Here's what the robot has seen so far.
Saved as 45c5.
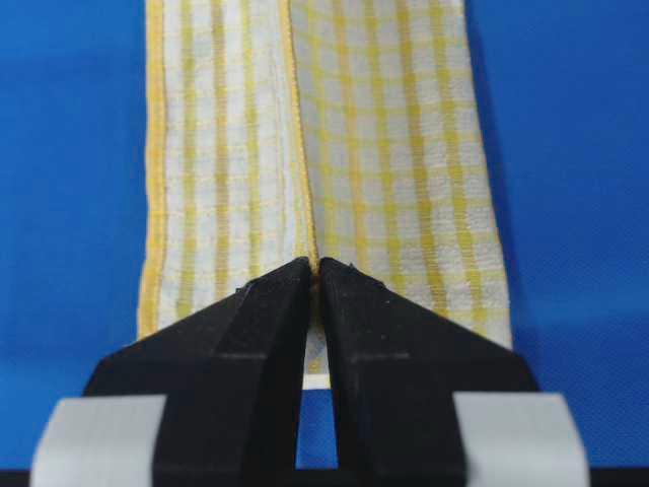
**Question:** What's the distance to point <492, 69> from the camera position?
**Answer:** 26.3 centimetres.

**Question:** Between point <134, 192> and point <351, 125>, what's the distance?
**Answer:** 9.2 centimetres.

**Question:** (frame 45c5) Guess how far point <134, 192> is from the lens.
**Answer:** 26.7 centimetres.

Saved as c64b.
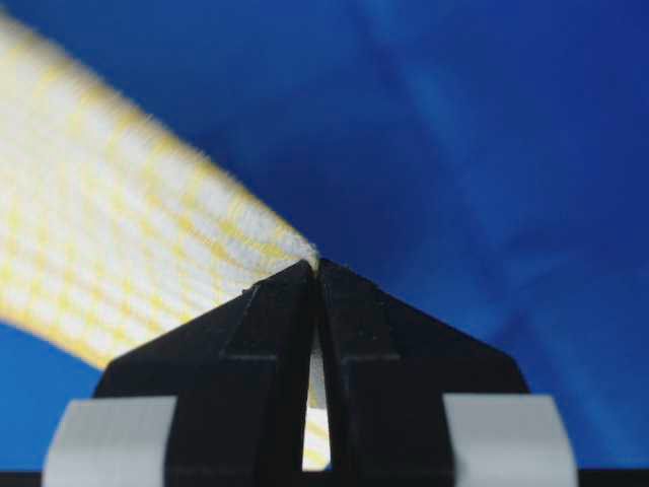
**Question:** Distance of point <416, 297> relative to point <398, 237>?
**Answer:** 2.7 centimetres.

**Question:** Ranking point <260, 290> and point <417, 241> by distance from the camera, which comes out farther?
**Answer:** Point <417, 241>.

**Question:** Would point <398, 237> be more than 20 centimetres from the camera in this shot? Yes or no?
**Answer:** Yes.

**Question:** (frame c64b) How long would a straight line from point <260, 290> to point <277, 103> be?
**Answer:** 19.4 centimetres.

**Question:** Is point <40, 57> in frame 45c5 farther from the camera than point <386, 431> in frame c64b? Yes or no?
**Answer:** Yes.

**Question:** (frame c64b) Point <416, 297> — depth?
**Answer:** 27.7 centimetres.

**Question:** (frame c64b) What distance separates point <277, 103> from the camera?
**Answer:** 29.9 centimetres.

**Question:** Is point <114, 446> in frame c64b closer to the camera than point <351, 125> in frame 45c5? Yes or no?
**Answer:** Yes.

